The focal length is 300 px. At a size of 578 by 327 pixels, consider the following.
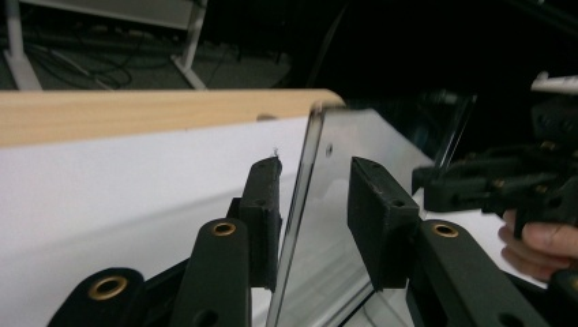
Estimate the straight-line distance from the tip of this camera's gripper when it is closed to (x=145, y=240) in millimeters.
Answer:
147

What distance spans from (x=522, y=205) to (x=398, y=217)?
6.99 inches

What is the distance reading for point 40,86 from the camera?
3.904ft

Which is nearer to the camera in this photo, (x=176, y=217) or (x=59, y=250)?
(x=59, y=250)

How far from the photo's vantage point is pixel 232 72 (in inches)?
78.32

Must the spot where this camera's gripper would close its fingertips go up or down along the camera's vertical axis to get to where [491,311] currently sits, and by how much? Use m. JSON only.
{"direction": "down", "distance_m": 0.017}

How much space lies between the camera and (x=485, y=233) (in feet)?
1.37

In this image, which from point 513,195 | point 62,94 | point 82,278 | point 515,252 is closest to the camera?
point 82,278

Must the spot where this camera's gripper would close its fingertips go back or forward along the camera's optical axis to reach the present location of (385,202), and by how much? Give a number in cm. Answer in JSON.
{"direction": "back", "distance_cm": 3.9}

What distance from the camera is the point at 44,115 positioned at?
268 mm

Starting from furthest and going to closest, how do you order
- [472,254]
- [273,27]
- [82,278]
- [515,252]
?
[273,27]
[515,252]
[82,278]
[472,254]

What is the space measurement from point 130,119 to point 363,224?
30.2 centimetres

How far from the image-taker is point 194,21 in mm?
1537

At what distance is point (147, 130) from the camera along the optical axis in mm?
312

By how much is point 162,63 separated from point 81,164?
1681 mm

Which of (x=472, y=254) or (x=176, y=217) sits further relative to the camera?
(x=176, y=217)

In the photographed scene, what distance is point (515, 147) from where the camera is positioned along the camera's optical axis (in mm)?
249

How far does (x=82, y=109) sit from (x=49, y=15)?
5.548 ft

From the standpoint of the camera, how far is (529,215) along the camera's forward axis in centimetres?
20.0

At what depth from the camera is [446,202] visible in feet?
0.69

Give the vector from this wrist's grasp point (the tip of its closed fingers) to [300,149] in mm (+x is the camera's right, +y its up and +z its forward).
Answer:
(5, 25, 257)

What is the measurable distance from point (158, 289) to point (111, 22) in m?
2.04

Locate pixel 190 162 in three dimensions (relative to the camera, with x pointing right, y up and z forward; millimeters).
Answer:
(-91, 1, 273)

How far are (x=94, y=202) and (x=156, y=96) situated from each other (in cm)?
19.1

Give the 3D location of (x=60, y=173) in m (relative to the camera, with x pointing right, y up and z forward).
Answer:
(-0.164, -0.007, 0.211)

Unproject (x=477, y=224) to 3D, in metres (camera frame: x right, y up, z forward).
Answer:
(0.276, -0.089, 0.430)
